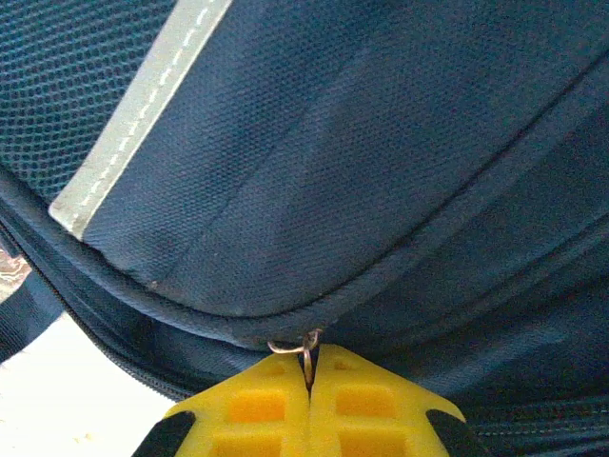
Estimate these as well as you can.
Ranking the point at <284, 381> and the point at <59, 399> by distance from the camera, which comes out farther?
(a) the point at <59, 399>
(b) the point at <284, 381>
a
Please report the distance between the lens and the point at <284, 363>.
(a) 0.557 m
(b) 0.295 m
(c) 0.083 m
(d) 0.156 m
c
What depth would a depth sensor at the camera report for the point at <398, 386>?
(a) 0.123 m
(b) 0.041 m
(c) 0.071 m
c
Could you check which is nearer to the camera, the point at <252, 386> or the point at <111, 430>?
(a) the point at <252, 386>
(b) the point at <111, 430>
a
